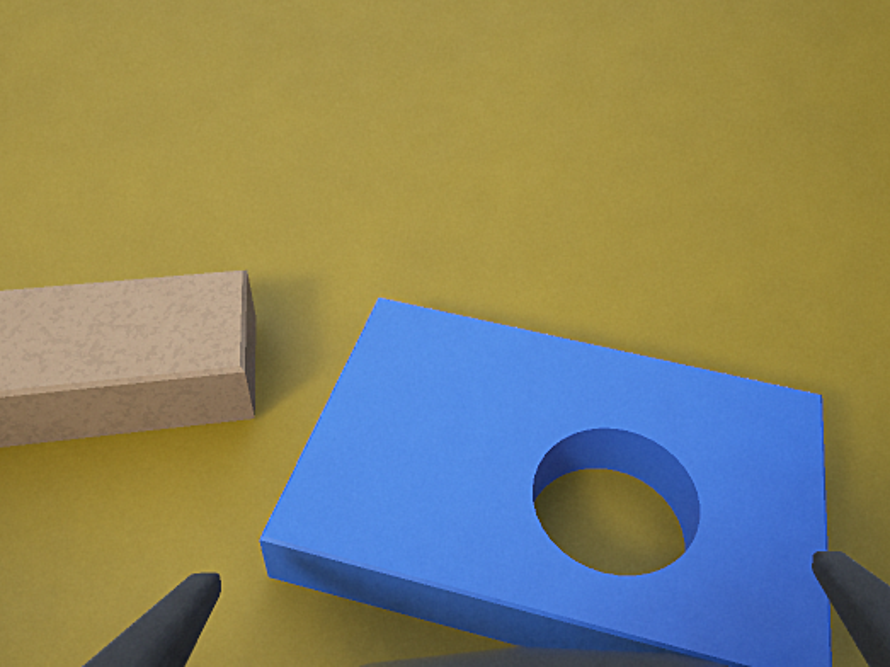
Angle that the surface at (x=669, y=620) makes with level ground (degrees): 0
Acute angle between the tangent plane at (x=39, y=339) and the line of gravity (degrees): 90
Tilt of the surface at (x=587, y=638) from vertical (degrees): 0
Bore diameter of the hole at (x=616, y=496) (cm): 3
